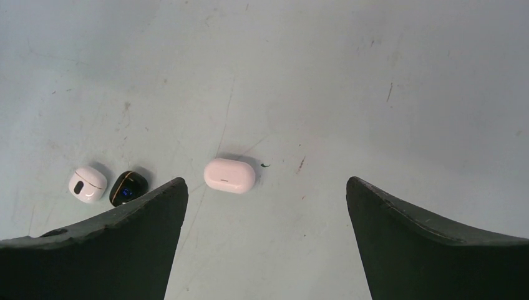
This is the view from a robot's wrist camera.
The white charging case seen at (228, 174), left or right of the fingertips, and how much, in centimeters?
Seen from the wrist camera, the white charging case seen at (228, 174) is offset from the fingertips by 4.7cm left.
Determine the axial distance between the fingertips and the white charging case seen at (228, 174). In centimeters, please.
The remaining forward travel before the fingers are even with the white charging case seen at (228, 174) is 10.8cm.
